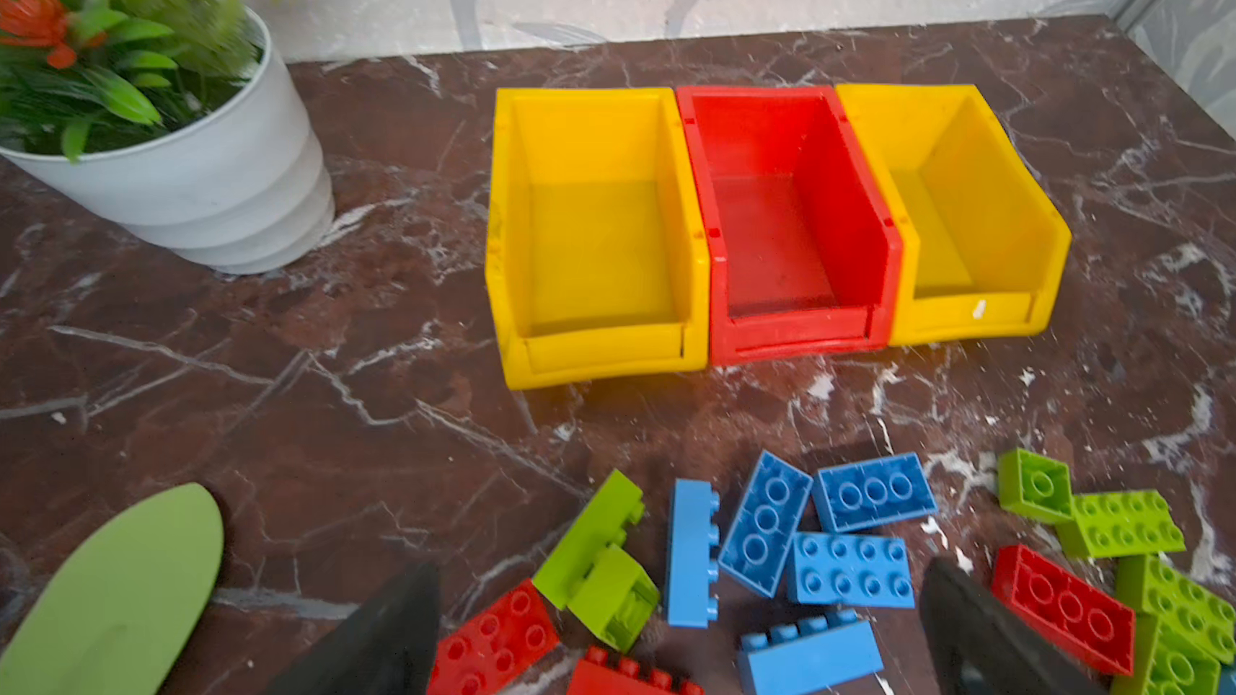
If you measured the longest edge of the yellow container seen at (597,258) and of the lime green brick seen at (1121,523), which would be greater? yellow container
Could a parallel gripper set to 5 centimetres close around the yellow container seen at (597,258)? no
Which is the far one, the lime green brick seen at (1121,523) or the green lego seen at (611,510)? lime green brick
